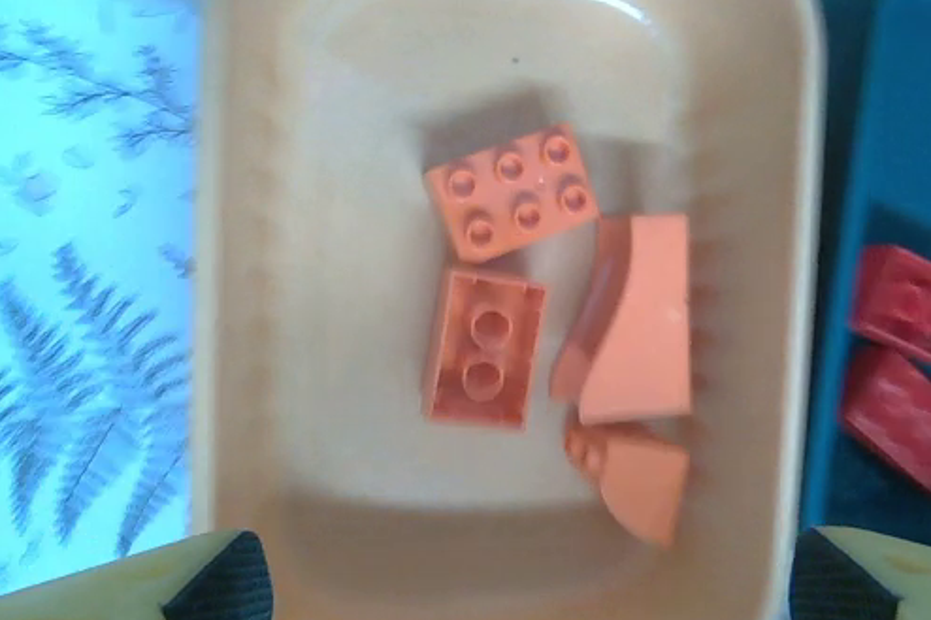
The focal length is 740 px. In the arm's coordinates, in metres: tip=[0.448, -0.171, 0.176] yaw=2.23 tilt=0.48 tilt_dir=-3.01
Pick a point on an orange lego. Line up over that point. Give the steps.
Orange lego: at (502, 198)
Where the gripper would land: (406, 381)
Error right in the picture: about 0.029 m
Error up in the picture: about 0.059 m
Picture right, in the arm's axes = (cos(yaw), sin(yaw)) = (cos(2.23), sin(2.23)) = (-0.612, 0.790)
Picture up, in the arm's axes = (-sin(yaw), cos(yaw)) = (-0.790, -0.612)
Move = error right * picture right + error up * picture up = 0.029 * (-0.612, 0.790) + 0.059 * (-0.790, -0.612) = (-0.064, -0.013) m
New position = tip + move = (0.448, -0.171) + (-0.064, -0.013) = (0.384, -0.184) m
Length of the move = sqrt((-0.064)^2 + (-0.013)^2) = 0.065 m
Lined up before the move (within 0.02 m)? 0.065 >= 0.02, so no
